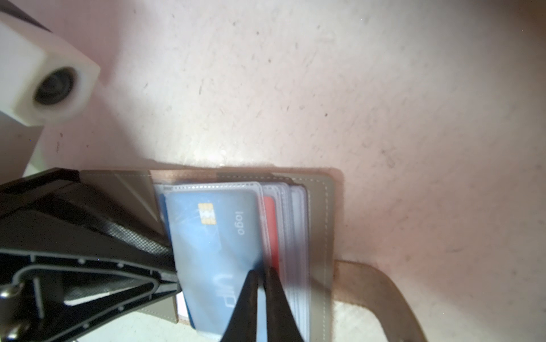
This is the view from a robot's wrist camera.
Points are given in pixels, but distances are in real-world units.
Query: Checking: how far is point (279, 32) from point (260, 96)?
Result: Approximately 23 mm.
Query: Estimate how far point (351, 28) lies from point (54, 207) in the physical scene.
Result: Approximately 162 mm.
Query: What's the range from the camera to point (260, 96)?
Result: Approximately 82 mm.
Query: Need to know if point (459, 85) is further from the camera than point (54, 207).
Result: Nope.
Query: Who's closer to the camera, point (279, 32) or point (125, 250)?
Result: Point (279, 32).
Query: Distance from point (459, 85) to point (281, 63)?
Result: Approximately 61 mm.
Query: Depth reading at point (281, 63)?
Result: Approximately 77 mm.
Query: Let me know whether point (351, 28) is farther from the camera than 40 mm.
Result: Yep.
